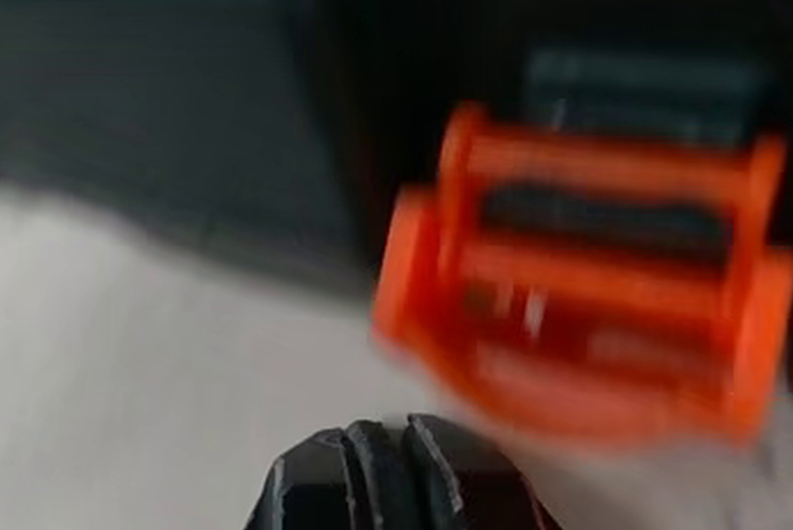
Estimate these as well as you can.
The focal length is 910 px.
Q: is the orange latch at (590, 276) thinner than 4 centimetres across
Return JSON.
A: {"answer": true}
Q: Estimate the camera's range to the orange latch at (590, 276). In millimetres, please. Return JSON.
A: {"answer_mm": 66}
